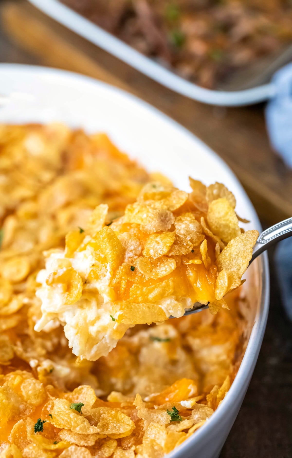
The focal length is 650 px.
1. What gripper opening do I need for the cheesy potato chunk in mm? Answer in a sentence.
Width-wise, the cheesy potato chunk comes in at 56 mm.
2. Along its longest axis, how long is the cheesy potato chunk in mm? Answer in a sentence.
The object referred to as the cheesy potato chunk is roughly 100 mm long.
